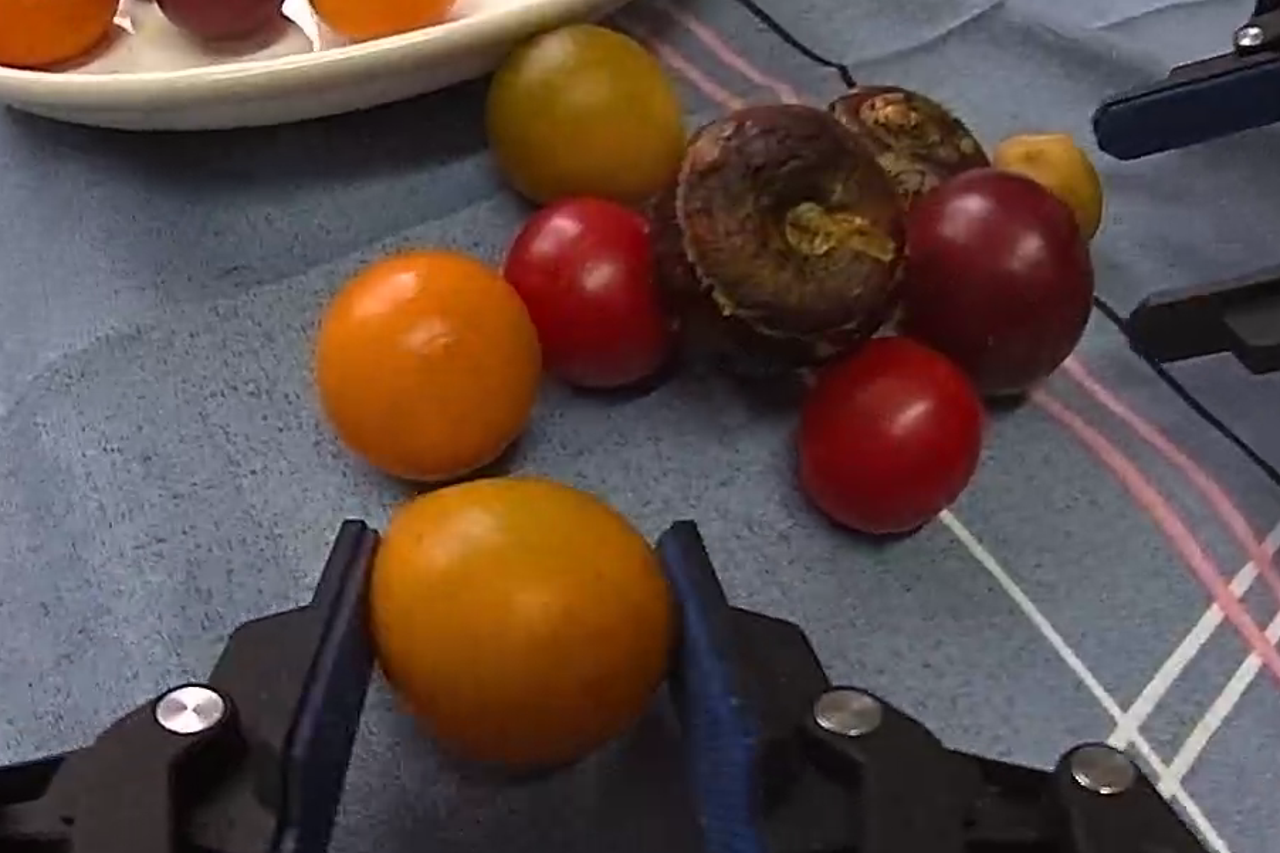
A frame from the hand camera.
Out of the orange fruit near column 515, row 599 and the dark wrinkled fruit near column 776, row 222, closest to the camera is the orange fruit.
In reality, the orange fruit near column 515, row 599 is 4 centimetres wide.
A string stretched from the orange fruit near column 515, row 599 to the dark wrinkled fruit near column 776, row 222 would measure 6 centimetres.
